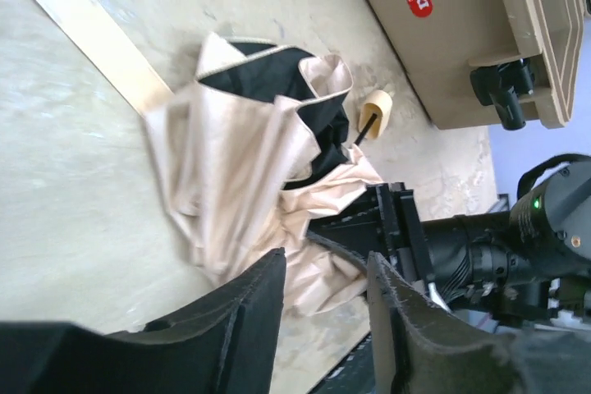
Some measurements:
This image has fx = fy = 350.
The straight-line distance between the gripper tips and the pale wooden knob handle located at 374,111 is twenty-six centimetres.
